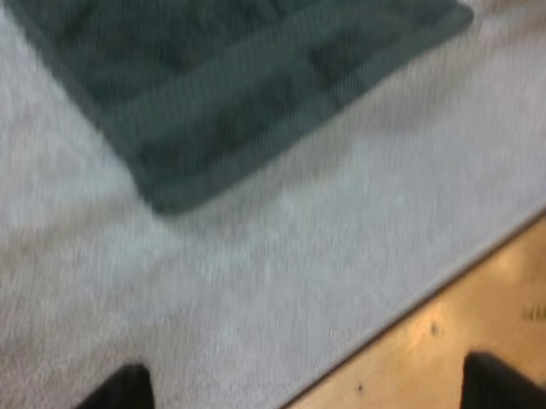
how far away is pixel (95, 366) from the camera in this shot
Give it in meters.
Maybe 0.282 m.
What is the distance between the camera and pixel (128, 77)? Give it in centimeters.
That's 30.0 cm.
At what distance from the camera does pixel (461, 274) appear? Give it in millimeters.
The camera is 377 mm from pixel (461, 274).
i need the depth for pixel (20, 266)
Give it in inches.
The depth is 10.7 in.
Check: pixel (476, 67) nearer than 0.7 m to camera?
yes
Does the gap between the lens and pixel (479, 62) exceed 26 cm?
yes
